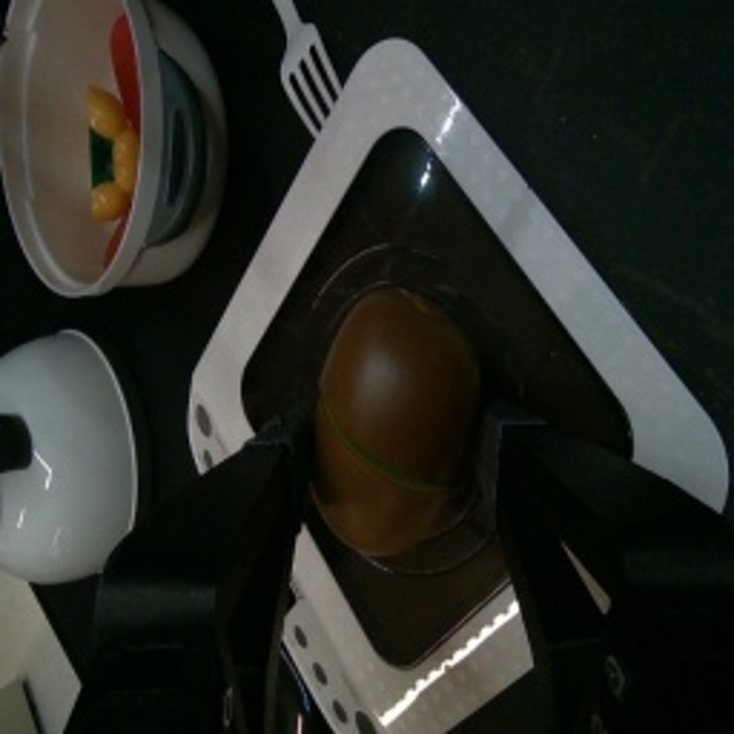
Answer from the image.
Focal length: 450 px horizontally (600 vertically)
Where in the image do you see the white stove, and how far from the camera (in m)?
=> (546, 245), 0.150 m
